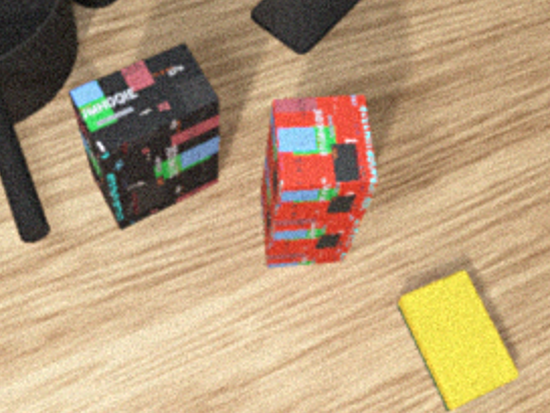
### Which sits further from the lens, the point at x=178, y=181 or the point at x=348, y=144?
the point at x=178, y=181

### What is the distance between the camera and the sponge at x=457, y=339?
~77.1 centimetres

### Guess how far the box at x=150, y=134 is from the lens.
~67.4 centimetres

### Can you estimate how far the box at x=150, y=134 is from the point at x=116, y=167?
~4.1 centimetres

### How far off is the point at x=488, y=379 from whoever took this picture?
~75.9 centimetres

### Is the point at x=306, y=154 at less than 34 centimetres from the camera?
no

